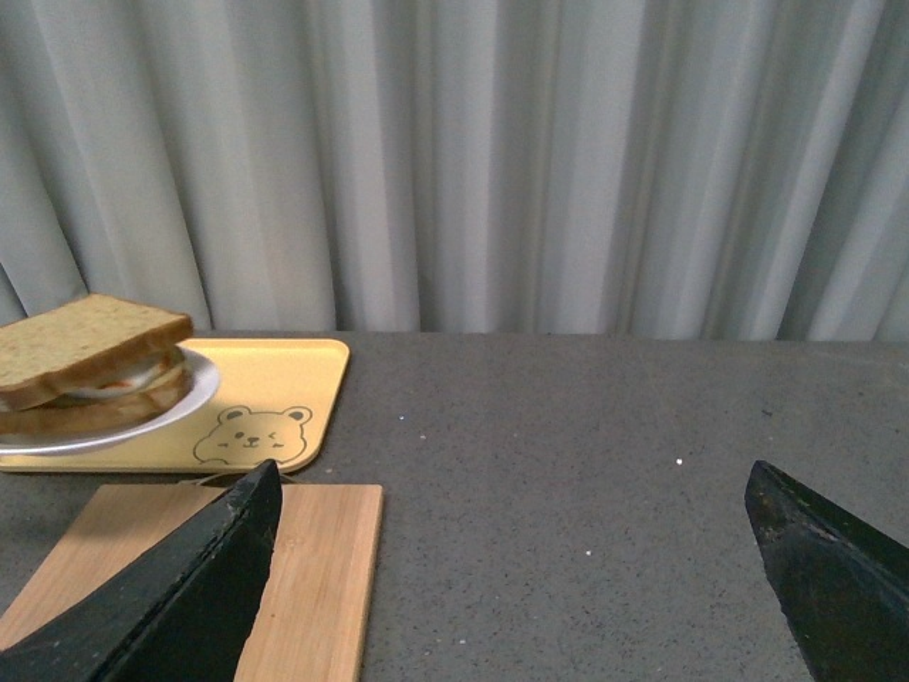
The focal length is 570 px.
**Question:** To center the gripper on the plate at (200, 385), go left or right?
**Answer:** left

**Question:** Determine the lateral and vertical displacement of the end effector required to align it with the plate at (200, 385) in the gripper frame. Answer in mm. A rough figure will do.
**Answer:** left: 204 mm, then down: 172 mm

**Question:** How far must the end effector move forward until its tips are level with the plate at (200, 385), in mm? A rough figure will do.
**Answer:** 284 mm

